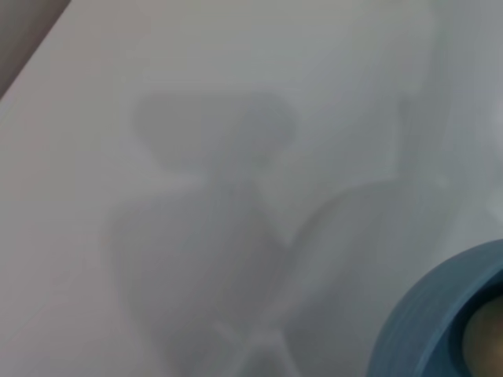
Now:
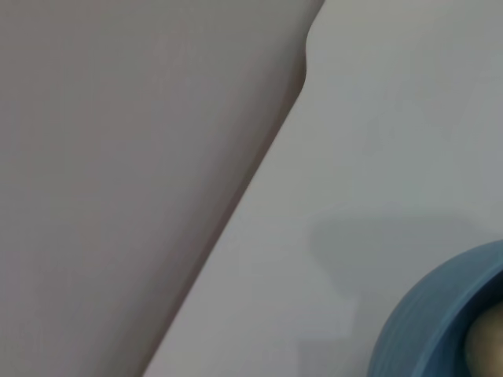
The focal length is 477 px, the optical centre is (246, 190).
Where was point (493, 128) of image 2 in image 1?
[294, 15]
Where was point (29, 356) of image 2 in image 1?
out of view
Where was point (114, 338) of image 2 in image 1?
out of view
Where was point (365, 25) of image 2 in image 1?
out of view
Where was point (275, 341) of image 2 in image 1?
[67, 200]
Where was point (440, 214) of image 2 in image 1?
[237, 91]
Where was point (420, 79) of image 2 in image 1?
out of view
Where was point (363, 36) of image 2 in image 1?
out of view
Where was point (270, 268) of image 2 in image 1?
[68, 129]
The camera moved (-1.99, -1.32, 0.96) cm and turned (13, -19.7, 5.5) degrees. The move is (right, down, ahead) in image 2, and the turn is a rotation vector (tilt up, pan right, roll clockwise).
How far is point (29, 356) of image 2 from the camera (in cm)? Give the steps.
Match in image 1: out of view, so can't triangulate
Depth by eye: about 31.9 cm
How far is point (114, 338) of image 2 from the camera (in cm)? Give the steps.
Match in image 1: out of view, so can't triangulate
Depth by eye: about 37.3 cm
